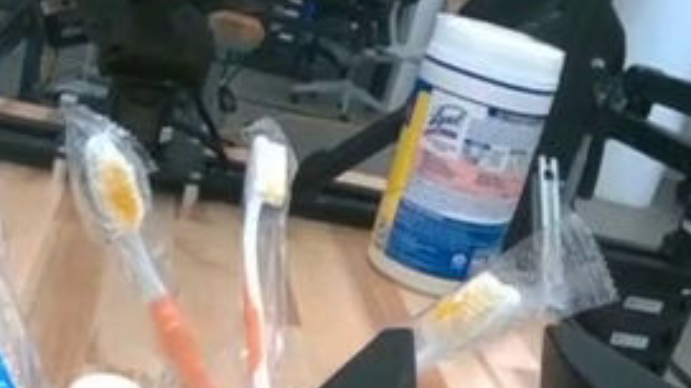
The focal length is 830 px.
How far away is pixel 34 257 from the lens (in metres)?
0.55

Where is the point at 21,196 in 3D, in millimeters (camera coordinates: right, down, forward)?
(-244, 2, 644)

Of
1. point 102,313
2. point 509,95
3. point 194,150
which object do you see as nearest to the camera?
point 102,313

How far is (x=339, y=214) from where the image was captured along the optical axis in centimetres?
76.8

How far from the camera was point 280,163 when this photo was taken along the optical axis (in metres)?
0.36

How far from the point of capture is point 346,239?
2.418 ft

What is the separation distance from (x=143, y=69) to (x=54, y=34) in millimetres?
139

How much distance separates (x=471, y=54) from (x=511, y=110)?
53 millimetres

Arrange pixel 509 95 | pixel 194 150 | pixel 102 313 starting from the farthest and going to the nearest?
pixel 194 150, pixel 509 95, pixel 102 313

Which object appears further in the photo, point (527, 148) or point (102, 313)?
point (527, 148)

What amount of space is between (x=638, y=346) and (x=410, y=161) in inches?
14.92

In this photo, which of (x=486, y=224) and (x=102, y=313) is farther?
(x=486, y=224)

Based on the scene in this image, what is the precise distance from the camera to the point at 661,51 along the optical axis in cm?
473.5

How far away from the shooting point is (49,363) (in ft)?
1.45

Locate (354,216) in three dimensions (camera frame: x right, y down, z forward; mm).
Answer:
(10, 22, 770)

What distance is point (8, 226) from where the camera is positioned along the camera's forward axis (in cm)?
58.7

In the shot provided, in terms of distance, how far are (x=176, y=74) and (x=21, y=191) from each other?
15.3 cm

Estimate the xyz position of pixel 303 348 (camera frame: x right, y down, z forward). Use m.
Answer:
(-0.026, 0.099, 0.527)

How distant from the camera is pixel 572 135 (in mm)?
765

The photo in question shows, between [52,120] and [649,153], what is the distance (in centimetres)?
61.4

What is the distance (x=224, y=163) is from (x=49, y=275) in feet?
0.81

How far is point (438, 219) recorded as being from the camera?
642mm

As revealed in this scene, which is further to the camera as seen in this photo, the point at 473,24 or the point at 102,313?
the point at 473,24
